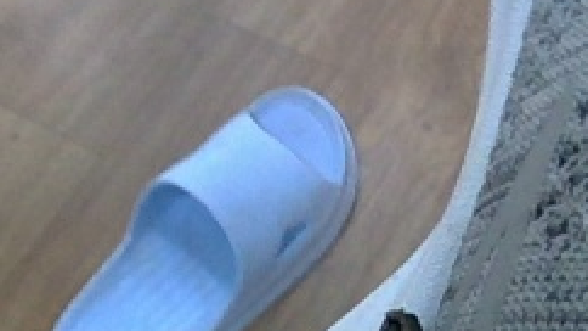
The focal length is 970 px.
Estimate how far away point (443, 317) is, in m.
0.091
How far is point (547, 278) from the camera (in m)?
0.082
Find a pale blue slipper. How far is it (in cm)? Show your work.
Pixel: (205, 251)
Endpoints: (143, 195), (257, 318)
Apparent span = √((257 − 143)² + (318 − 195)²) = 168 px
True span ≈ 10.0 cm
Distance from the camera = focal length × true span / apparent span = 970 × 10.0 / 168 = 57.7 cm
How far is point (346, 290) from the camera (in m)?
0.585
